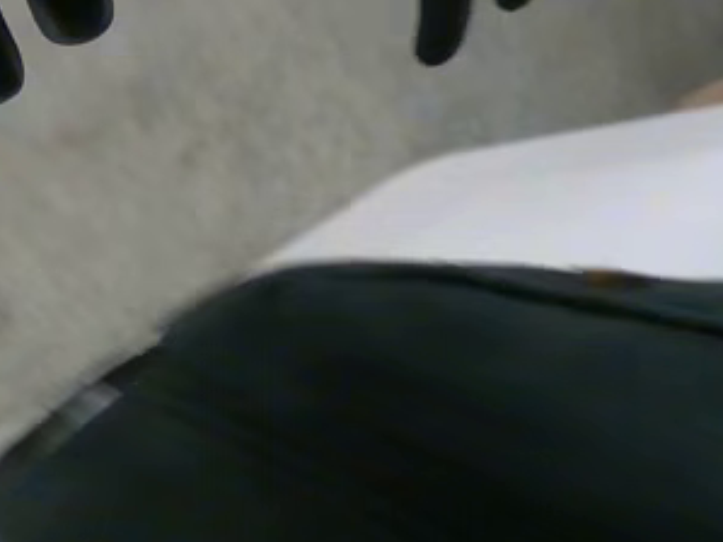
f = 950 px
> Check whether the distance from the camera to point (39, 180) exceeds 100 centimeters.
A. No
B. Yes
A.
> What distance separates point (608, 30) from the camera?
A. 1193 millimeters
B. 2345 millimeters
A.
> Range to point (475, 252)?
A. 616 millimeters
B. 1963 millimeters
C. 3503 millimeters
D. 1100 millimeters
A.
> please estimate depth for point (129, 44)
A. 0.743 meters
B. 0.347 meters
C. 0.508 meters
A.
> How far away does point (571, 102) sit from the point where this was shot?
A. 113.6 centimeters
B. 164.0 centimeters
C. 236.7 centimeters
A.
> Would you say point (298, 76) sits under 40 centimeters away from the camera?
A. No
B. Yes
A.
